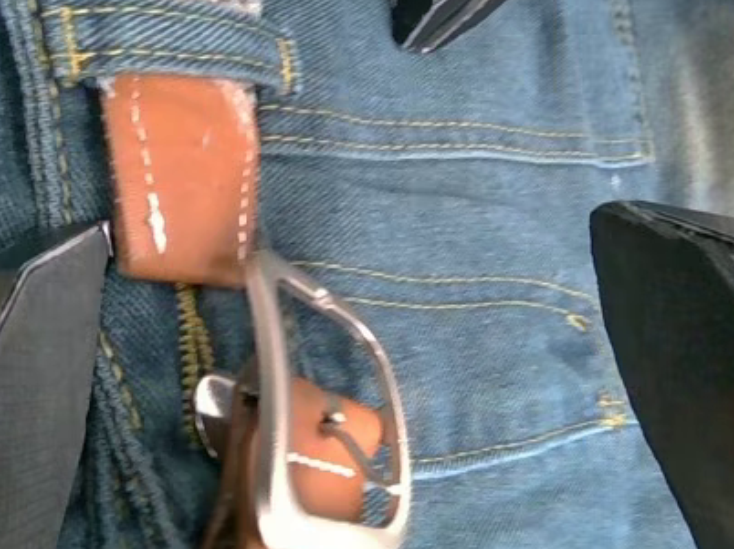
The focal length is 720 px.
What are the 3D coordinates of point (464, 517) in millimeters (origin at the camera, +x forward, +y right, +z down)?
(148, 19, 48)

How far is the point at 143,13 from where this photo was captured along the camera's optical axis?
0.102 m

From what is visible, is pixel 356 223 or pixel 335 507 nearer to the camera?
pixel 335 507

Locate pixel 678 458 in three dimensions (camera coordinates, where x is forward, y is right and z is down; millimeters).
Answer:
(86, 35, 21)

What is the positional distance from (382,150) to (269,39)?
0.125 feet

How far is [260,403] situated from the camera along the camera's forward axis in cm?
10.1

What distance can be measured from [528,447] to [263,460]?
8.9cm

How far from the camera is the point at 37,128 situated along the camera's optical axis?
3.73 inches

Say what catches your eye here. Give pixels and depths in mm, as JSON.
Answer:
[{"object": "silver buckle", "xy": [318, 420], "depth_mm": 108}]

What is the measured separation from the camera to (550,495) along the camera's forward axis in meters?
0.173

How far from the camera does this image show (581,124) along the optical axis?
0.230 m

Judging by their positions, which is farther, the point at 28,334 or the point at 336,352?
the point at 336,352

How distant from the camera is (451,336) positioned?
155mm

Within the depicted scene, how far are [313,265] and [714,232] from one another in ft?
0.224

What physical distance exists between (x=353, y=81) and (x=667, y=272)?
0.082m

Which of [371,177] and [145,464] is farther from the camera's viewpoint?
[371,177]

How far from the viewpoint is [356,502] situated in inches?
4.31

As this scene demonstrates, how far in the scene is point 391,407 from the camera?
4.89 inches
